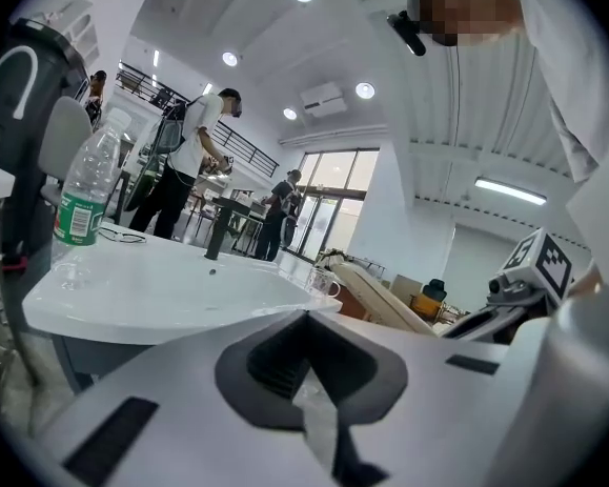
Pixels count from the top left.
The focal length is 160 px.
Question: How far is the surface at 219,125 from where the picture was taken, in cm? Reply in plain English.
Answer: The surface at 219,125 sits 397.0 cm from the camera.

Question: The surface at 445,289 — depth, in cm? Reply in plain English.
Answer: Looking through the camera, the surface at 445,289 is about 272.7 cm away.

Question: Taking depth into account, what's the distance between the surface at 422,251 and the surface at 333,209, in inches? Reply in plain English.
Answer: A straight line from the surface at 422,251 to the surface at 333,209 would be 106.5 in long.

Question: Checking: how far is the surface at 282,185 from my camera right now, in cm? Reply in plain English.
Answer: From the lens, the surface at 282,185 is about 218.8 cm away.

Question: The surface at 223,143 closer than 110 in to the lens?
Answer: No

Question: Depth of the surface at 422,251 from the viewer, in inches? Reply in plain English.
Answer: Measured from the camera, the surface at 422,251 is 120.7 in away.

